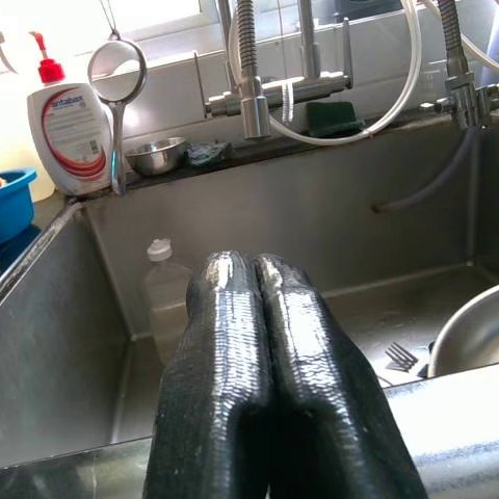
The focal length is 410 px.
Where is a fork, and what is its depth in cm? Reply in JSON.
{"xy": [401, 357], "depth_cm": 48.8}
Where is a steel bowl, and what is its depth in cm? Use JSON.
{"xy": [498, 323], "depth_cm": 31.3}
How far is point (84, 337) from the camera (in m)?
0.443
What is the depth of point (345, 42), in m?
0.515
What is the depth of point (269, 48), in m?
0.530
